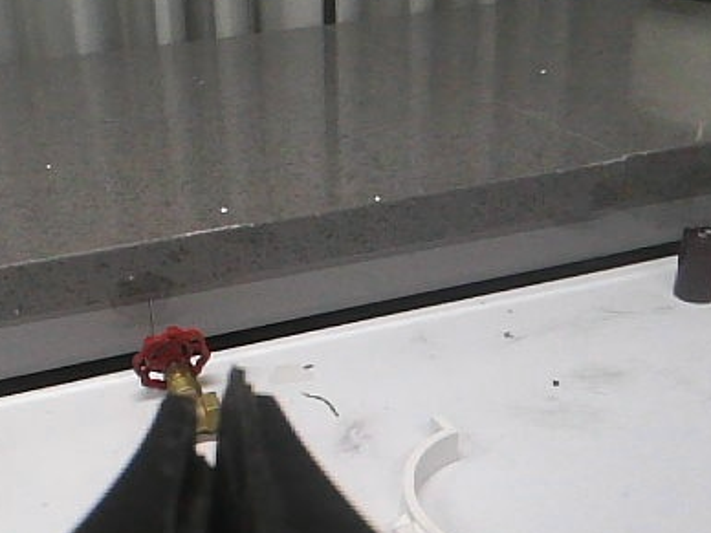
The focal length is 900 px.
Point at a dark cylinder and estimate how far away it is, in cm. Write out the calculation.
Position in the image: (704, 244)
Edges: (693, 300), (706, 228)
Apparent size = √((706 − 693)² + (300 − 228)²) = 73 px
Real size ≈ 5.5 cm
Distance = focal length × real size / apparent size = 900 × 5.5 / 73 = 67.8 cm
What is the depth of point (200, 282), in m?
0.630
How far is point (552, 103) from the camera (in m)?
0.823
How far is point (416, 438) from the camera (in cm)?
54.4
